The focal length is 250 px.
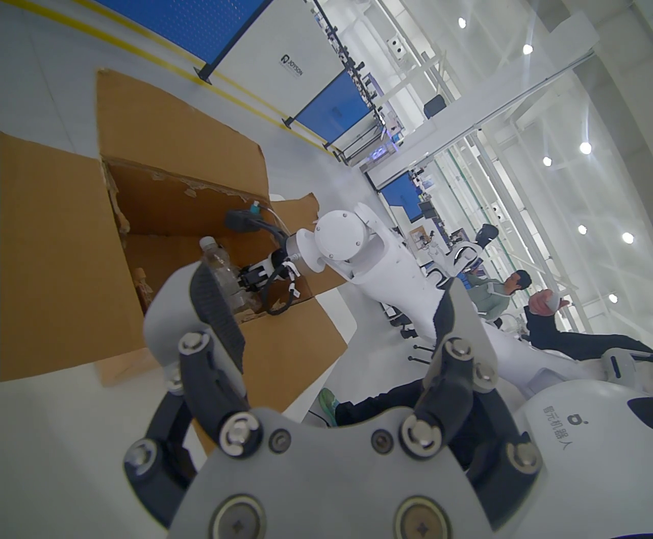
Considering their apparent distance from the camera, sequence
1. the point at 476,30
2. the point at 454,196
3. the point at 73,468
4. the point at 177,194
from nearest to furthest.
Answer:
the point at 73,468, the point at 177,194, the point at 476,30, the point at 454,196

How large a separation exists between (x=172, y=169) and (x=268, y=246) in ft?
0.764

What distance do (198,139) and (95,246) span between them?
250mm

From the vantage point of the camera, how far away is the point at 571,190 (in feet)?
13.872

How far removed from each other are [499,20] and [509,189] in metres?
2.931

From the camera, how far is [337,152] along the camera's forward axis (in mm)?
4848

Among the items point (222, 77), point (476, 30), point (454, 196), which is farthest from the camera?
point (454, 196)

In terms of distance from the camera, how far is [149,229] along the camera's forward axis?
1.416 feet

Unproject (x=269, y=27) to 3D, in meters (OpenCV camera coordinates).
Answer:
(-0.465, -2.018, 1.894)

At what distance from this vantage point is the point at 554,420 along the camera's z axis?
300 millimetres

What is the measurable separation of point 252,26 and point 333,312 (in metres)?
2.381

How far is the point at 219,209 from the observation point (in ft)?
1.505

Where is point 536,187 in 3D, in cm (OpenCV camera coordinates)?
(418.0, -165.3, 457.0)

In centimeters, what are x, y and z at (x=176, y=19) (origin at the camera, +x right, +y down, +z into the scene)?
(-94.8, -160.1, 139.9)

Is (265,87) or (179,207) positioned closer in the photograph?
(179,207)

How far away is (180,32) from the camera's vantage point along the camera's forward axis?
1.490 meters

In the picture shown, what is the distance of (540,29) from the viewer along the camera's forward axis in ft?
9.405

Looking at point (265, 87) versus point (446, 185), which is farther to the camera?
point (446, 185)

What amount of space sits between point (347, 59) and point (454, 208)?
4005 millimetres

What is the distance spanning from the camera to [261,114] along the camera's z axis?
8.822 feet

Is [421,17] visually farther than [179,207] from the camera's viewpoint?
Yes

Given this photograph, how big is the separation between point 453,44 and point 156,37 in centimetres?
508.1

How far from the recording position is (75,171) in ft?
0.781
